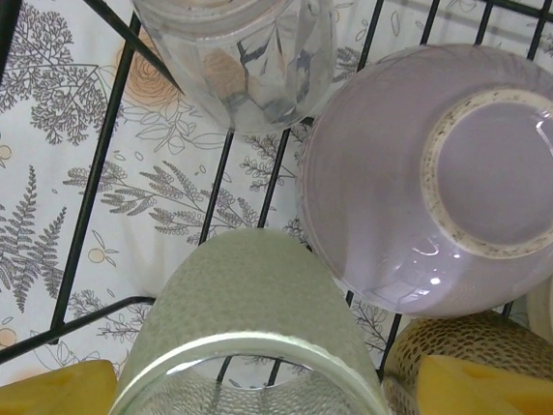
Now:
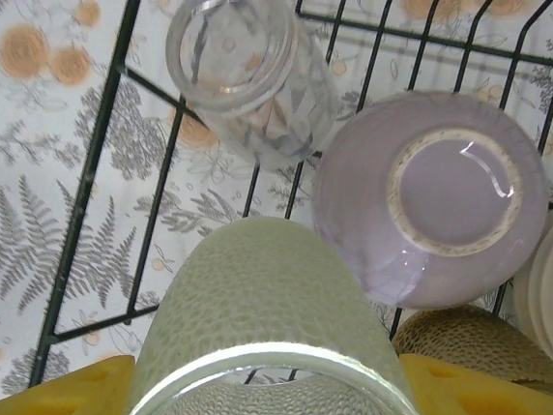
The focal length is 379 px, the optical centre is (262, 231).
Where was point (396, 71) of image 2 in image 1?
[398, 26]
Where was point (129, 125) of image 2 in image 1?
[56, 71]
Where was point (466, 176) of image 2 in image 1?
[523, 154]
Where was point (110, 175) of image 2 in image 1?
[30, 137]
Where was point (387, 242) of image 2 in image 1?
[415, 238]
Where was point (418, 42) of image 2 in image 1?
out of view
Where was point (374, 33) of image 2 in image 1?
out of view
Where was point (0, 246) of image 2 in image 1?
out of view
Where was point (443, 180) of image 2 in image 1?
[494, 158]
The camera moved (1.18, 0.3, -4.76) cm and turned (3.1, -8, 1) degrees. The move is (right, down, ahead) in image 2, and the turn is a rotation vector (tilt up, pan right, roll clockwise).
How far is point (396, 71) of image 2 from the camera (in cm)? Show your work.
In image 1: (398, 26)
Lens distortion: small
Without the rotation = (398, 26) rotated by (-3.1, 8, -1) degrees = (453, 37)
Disparity in x = 453 - 396 = 57 px
Pixels from centre = 453 - 262 = 191 px
Depth = (focal length * move right - pixels from centre * move ahead) / disparity = (379 * 1.18 - 191 * (-4.76)) / 57 = (447.22 - (-909.16)) / 57 = 1356.38 / 57 = 23.8 cm
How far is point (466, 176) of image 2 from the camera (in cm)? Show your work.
In image 1: (523, 154)
Lens distortion: small
Without the rotation = (523, 154) rotated by (-3.1, 8, -1) degrees = (605, 162)
Disparity in x = 605 - 466 = 139 px
Pixels from centre = 605 - 262 = 343 px
Depth = (focal length * move right - pixels from centre * move ahead) / disparity = (379 * 1.18 - 343 * (-4.76)) / 139 = (447.22 - (-1632.68)) / 139 = 2079.9 / 139 = 15.0 cm
